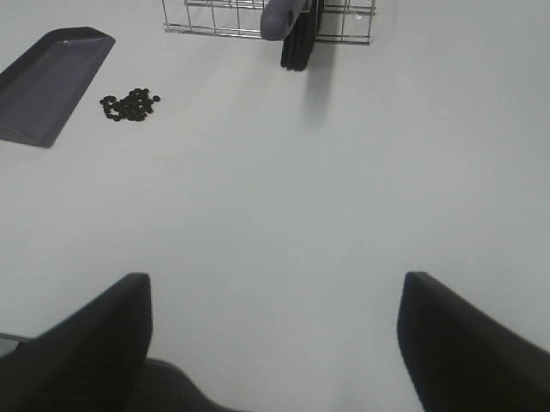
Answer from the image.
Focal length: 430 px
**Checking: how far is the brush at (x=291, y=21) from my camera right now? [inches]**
16.1 inches

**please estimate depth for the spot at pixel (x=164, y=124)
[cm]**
51.4 centimeters

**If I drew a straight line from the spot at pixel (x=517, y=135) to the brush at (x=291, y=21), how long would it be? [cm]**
27.9 centimeters

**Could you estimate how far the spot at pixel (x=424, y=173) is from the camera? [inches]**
17.7 inches

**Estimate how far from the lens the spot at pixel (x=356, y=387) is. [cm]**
32.6 centimeters

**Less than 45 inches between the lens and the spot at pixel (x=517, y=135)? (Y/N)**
Y

